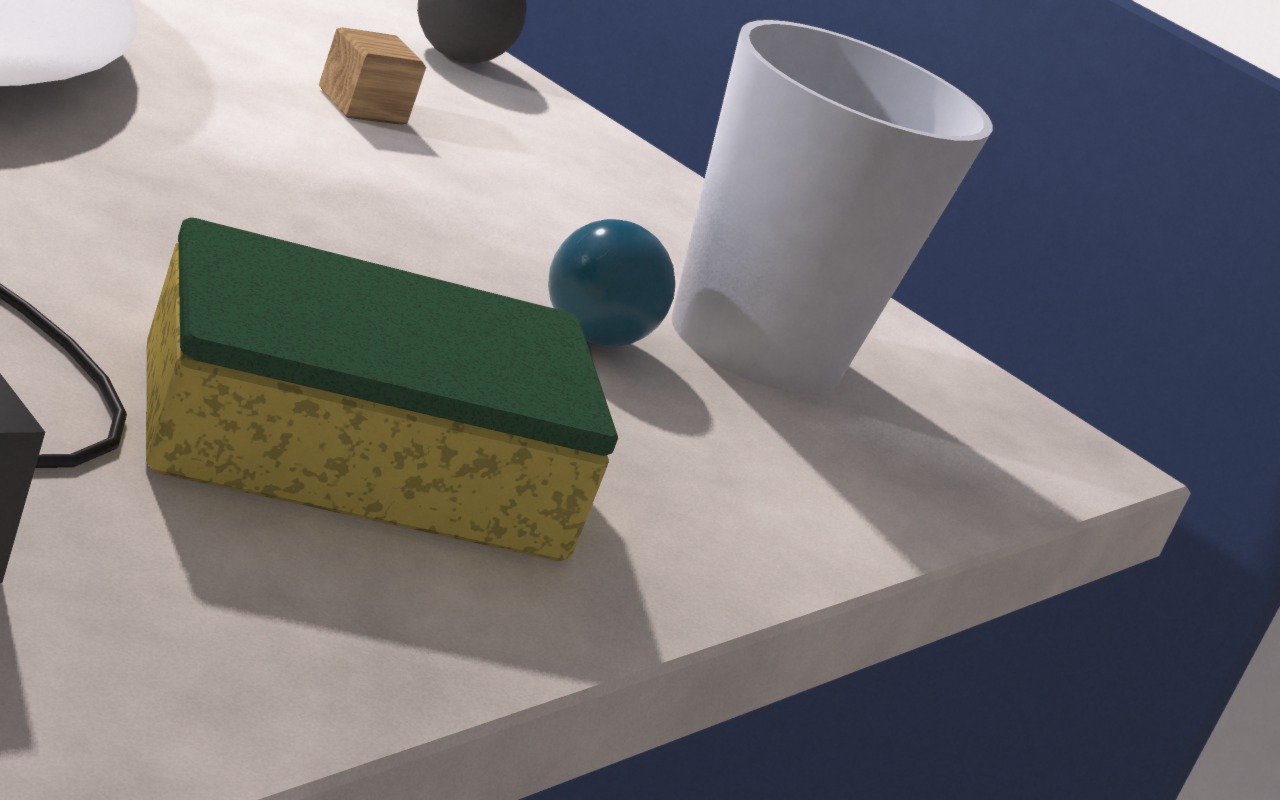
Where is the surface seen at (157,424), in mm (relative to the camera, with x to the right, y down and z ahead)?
(-118, 6, 608)

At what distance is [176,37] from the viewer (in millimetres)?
892

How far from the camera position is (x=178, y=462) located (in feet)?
2.003

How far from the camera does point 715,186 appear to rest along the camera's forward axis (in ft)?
2.581

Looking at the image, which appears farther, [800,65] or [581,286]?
[800,65]

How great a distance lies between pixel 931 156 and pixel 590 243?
0.108 m

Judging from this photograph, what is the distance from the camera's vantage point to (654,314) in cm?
76.4

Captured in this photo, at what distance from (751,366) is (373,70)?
0.185m

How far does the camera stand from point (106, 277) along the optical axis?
700 mm

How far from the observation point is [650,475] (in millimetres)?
710

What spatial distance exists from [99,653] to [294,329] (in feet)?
0.375

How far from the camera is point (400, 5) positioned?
101.7 centimetres

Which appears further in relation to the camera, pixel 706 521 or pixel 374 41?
pixel 374 41

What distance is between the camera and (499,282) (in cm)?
79.6

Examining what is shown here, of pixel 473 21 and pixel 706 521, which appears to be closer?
pixel 706 521

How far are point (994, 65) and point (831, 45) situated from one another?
0.648 feet

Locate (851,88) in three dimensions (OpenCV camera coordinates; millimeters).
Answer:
(70, -104, 826)

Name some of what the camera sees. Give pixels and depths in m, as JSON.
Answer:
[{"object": "block", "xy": [372, 76], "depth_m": 0.874}, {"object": "ball", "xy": [613, 281], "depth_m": 0.754}]
